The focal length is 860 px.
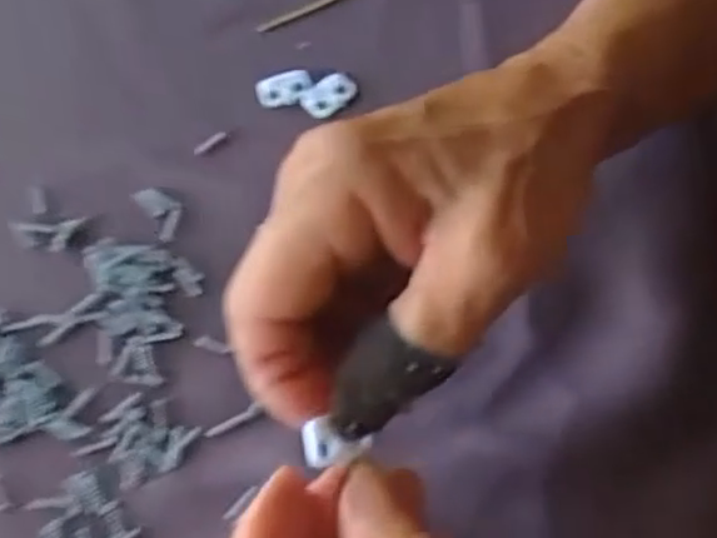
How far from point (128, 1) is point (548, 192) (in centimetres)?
21.8

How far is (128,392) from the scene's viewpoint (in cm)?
28.3

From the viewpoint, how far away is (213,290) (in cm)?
29.9

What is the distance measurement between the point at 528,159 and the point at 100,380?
0.162 metres

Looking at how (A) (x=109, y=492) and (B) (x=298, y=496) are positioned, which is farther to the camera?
(A) (x=109, y=492)

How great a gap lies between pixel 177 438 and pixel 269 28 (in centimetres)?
16.3

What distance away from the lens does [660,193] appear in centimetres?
29.9

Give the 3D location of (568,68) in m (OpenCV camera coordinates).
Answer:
(0.056, -0.053, 0.226)

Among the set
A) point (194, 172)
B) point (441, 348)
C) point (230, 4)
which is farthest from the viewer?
point (230, 4)

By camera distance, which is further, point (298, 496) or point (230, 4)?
point (230, 4)

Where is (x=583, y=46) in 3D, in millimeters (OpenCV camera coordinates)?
(62, -61, 232)

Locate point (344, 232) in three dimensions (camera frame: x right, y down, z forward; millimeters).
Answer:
(-3, -9, 201)

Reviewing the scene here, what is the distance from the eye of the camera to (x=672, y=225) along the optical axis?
29.9 cm

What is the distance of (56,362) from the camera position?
289mm

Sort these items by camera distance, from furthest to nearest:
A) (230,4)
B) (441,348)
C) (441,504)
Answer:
(230,4), (441,504), (441,348)

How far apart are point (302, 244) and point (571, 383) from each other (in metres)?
0.120

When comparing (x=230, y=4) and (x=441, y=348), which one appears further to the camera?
(x=230, y=4)

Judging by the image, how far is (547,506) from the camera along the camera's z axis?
261 mm

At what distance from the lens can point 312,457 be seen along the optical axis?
0.688 feet

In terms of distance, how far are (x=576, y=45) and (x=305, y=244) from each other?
0.315ft

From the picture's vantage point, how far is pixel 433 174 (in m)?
0.203

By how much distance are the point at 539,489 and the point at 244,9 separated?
0.214 meters

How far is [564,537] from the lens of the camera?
0.258m
